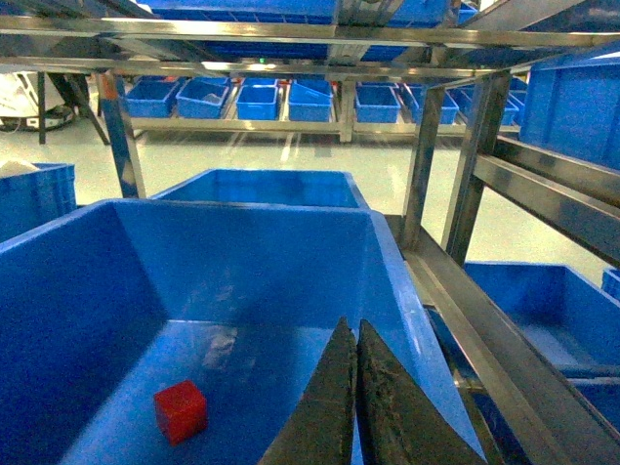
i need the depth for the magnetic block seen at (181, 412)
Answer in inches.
About 13.7 in.

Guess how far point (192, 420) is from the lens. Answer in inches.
About 14.1 in.

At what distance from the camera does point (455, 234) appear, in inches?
About 35.7 in.

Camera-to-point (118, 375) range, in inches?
About 17.5 in.

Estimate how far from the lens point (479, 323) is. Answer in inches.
About 22.9 in.

